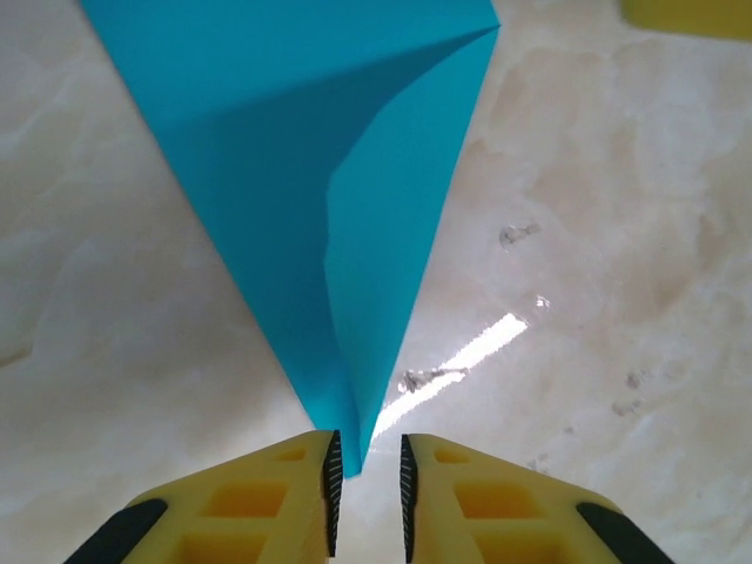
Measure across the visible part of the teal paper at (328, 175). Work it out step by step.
Actual size ≈ 8.6 cm
Endpoints: (213, 240), (477, 93)
Apparent size = √((477 − 213)² + (240 − 93)²) = 302 px
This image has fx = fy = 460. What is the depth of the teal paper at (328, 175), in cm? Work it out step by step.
Distance = focal length × actual size / apparent size = 460 × 8.6 / 302 = 13.1 cm
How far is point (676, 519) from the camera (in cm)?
17.5
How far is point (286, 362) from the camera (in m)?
0.131
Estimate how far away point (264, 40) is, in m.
0.119
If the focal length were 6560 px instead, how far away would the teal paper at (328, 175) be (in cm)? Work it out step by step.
Distance = focal length × actual size / apparent size = 6560 × 8.6 / 302 = 186.8 cm
